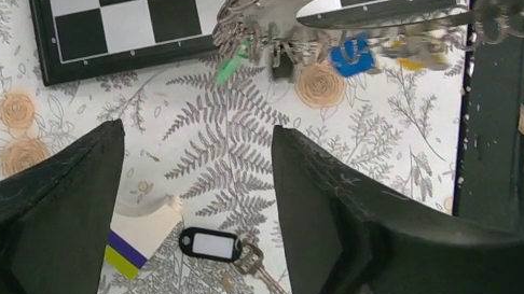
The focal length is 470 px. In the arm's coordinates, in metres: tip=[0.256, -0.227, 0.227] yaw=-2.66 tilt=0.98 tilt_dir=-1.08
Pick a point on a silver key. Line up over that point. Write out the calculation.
Silver key: at (247, 264)
Where the gripper would land: (200, 135)
Error right in the picture ≈ 0.037 m
Error up in the picture ≈ -0.098 m
Picture right, in the arm's axes = (cos(yaw), sin(yaw)) = (cos(-2.66), sin(-2.66)) = (-0.886, -0.463)
Picture up, in the arm's axes = (-sin(yaw), cos(yaw)) = (0.463, -0.886)
Move = error right × picture right + error up × picture up = 0.037 × (-0.886, -0.463) + (-0.098) × (0.463, -0.886) = (-0.078, 0.070) m
Target = tip + move = (0.256, -0.227) + (-0.078, 0.070) = (0.178, -0.157) m
Distance to move = √((-0.078)² + 0.070²) = 0.105 m
Lined up before the move (within 0.02 m)? 0.105 ≥ 0.02, so no
